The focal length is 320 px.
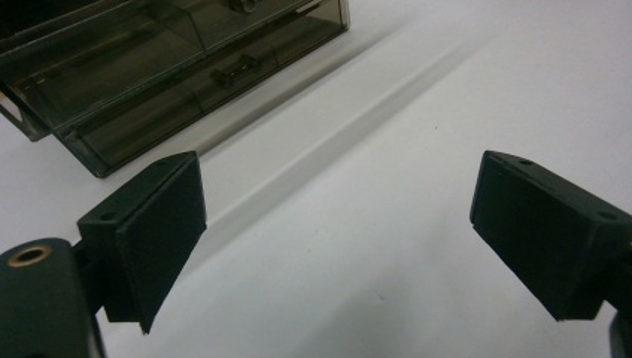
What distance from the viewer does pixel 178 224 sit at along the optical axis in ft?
0.278

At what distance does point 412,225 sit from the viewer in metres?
0.149

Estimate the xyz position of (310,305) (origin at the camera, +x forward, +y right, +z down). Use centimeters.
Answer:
(13.4, -0.2, 5.2)

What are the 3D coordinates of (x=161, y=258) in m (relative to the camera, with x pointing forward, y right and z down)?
(0.077, -0.037, 0.019)

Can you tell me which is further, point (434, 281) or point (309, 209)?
point (309, 209)

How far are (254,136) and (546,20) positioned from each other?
0.243m

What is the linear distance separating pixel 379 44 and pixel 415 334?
23.0cm

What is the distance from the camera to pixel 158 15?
0.189 m

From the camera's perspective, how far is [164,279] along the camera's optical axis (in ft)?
0.255

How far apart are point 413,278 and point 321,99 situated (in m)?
0.144

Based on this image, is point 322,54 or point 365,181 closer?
point 365,181

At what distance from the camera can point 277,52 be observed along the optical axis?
25.5 cm

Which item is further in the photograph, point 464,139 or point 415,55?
point 415,55

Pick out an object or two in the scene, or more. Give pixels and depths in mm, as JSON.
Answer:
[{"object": "box", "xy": [149, 82], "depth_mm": 203}]

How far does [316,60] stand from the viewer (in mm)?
271

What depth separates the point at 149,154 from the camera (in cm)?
22.3

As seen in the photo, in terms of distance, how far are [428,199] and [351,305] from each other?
64mm

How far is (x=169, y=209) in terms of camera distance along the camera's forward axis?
0.081 meters
